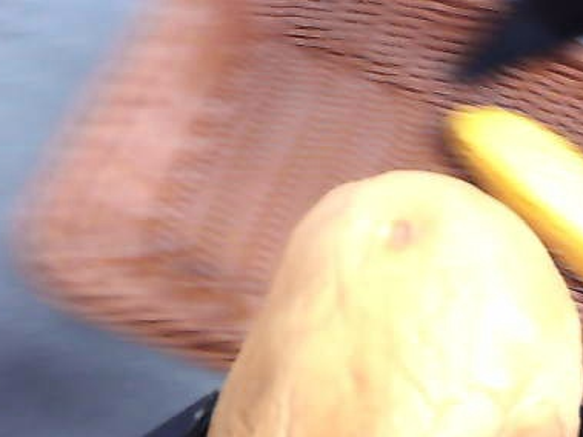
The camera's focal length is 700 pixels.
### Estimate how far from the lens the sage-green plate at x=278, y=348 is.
Not in the image

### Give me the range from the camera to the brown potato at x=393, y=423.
98 mm

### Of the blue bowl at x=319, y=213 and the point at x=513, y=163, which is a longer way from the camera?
Not found

